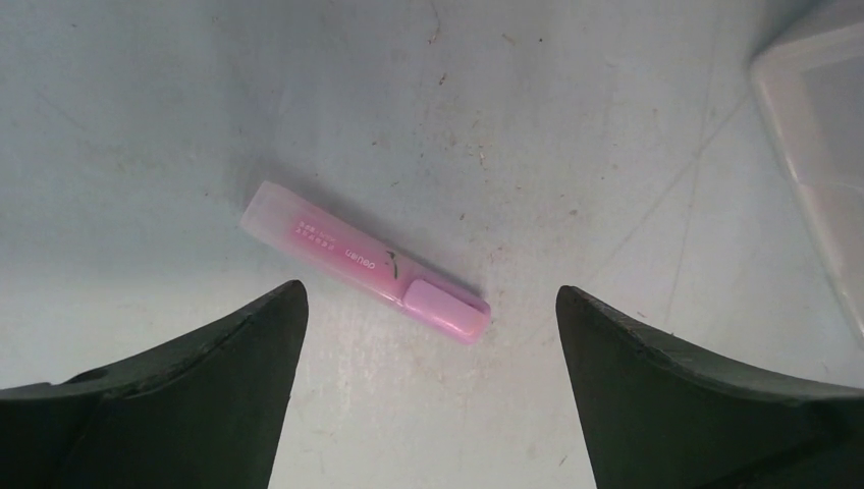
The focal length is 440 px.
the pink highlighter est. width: 2 centimeters.
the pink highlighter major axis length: 12 centimeters.
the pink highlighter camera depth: 18 centimeters.
